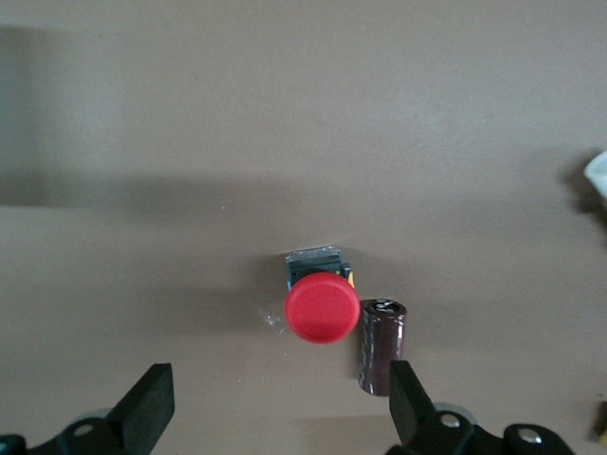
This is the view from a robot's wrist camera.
**Question:** If the gripper must avoid moving toward the dark cylinder at pixel [384, 317], should it shift right or left in the camera image?
**Answer:** left

**Question:** Do you agree or disagree: the gripper isn't to the right of the dark cylinder at pixel [384, 317] in the wrist camera image.
**Answer:** agree

